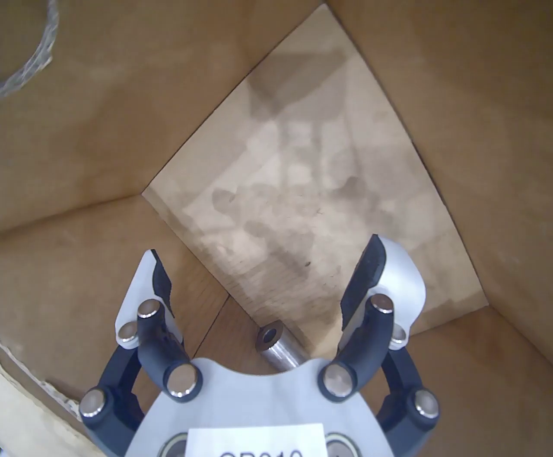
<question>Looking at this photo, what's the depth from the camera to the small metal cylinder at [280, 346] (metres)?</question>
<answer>0.208 m</answer>
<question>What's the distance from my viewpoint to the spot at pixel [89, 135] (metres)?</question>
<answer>0.105 m</answer>
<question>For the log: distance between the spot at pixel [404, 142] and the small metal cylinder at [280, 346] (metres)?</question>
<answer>0.212 m</answer>
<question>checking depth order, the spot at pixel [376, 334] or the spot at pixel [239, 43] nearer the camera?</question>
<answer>The spot at pixel [376, 334]</answer>
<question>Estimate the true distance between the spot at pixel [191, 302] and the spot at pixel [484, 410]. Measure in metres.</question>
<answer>0.242 m</answer>
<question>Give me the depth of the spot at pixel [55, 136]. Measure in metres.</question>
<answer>0.090 m</answer>
